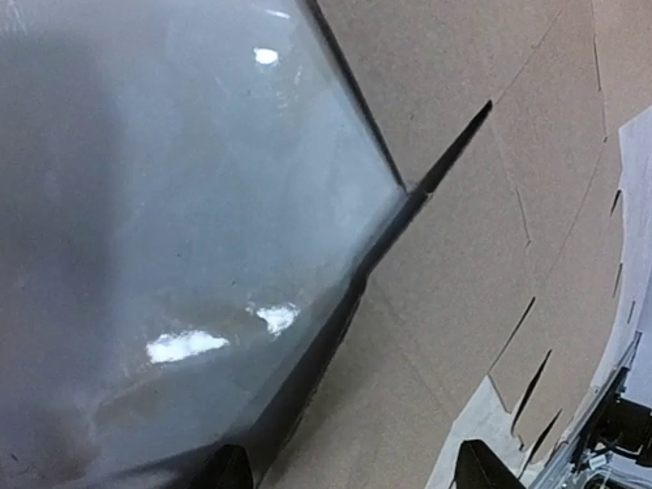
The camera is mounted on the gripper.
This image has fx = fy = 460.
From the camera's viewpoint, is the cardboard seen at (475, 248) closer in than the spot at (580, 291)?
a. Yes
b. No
a.
